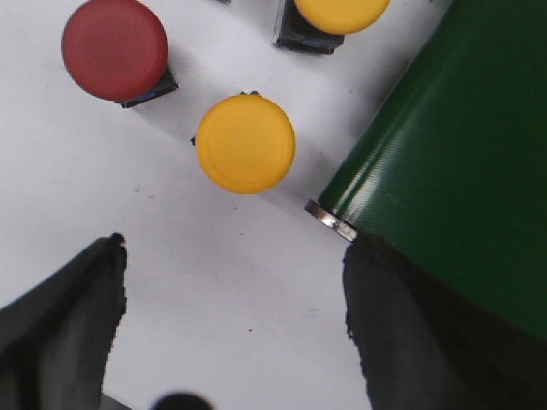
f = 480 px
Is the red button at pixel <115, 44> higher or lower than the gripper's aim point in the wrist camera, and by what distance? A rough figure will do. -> 50 millimetres up
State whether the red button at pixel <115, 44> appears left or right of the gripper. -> Left
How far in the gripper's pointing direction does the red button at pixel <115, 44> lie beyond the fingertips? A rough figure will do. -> 82 millimetres
